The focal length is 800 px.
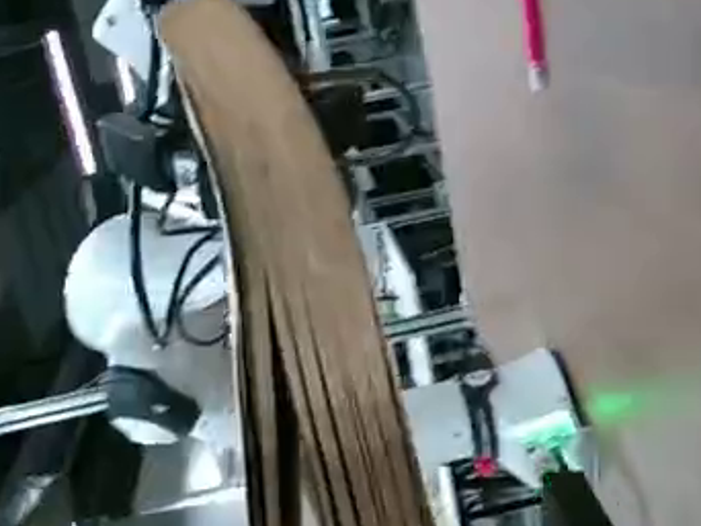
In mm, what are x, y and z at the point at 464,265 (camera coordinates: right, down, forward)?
(245, 2, 1714)

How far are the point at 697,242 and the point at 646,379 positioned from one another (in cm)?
23.4

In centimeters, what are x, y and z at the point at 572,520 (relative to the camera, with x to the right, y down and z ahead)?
(3.3, 3.8, 12.1)

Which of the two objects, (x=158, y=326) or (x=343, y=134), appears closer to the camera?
(x=343, y=134)

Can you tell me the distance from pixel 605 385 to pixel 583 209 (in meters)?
0.222

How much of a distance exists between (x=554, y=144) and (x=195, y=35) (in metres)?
0.816

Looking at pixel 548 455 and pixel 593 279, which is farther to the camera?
pixel 548 455

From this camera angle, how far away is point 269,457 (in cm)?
18.2

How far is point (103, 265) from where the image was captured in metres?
0.799

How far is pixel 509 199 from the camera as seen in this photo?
3.989ft

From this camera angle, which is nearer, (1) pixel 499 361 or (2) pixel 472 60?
(2) pixel 472 60

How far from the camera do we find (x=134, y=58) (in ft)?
1.512

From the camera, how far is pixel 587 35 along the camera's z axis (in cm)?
76.9

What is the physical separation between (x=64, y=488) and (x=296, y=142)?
0.088 metres

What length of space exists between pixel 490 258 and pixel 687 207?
793mm

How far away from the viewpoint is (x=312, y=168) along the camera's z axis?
18.5cm

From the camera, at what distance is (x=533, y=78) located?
0.935m

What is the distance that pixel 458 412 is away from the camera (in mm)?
1125

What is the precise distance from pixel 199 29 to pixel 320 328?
0.077 metres

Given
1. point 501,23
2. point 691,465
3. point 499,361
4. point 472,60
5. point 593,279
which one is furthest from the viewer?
point 499,361

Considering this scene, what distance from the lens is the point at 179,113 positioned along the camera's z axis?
402 mm

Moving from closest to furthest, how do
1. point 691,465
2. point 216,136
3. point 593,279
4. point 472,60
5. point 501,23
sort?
point 216,136 < point 691,465 < point 593,279 < point 501,23 < point 472,60

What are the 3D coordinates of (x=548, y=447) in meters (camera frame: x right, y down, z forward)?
(0.271, 0.251, 1.108)
